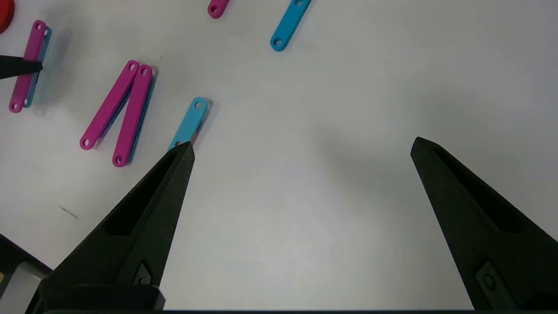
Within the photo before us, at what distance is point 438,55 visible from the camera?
27.8 cm

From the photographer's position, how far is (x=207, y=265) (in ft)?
1.006

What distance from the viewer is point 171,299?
12.24 inches

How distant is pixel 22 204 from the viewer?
38.3 centimetres

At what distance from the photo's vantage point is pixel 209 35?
1.126 feet

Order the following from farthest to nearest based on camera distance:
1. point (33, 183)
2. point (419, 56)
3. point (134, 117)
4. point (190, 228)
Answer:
point (33, 183) > point (134, 117) > point (190, 228) > point (419, 56)

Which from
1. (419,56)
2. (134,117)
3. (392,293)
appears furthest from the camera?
(134,117)

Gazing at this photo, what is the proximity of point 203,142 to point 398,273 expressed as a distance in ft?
0.798

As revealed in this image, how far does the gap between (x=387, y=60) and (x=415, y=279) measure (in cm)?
21.3

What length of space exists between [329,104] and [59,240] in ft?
1.237

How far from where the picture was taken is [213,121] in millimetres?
328

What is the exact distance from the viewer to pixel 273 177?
11.88 inches

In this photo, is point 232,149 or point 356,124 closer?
point 356,124

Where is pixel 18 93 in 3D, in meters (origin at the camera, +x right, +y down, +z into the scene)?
(-0.351, -0.090, 0.376)

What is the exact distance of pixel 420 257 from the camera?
0.848ft

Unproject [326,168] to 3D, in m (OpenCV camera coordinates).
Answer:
(0.046, 0.008, 0.290)

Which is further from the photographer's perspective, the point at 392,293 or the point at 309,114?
the point at 309,114

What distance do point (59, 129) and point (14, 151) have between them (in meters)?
0.083

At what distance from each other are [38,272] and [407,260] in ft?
1.729

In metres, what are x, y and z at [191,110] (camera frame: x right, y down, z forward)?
(-0.102, -0.056, 0.322)

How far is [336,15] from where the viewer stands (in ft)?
1.009

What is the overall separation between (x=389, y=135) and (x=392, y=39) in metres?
0.100

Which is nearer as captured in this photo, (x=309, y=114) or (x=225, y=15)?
(x=309, y=114)
